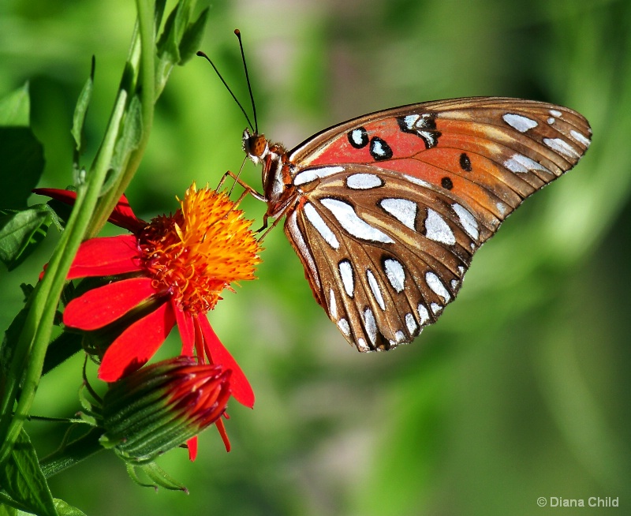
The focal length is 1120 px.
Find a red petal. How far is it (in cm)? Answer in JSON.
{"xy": [116, 216], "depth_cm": 14.3}
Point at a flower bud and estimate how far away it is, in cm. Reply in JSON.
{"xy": [162, 407], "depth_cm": 12.3}
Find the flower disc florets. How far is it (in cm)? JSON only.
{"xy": [199, 249], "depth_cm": 14.7}
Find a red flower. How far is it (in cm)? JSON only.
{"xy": [165, 281], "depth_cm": 14.0}
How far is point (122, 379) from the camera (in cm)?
12.4
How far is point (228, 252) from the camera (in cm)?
15.0
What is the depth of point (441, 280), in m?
0.19
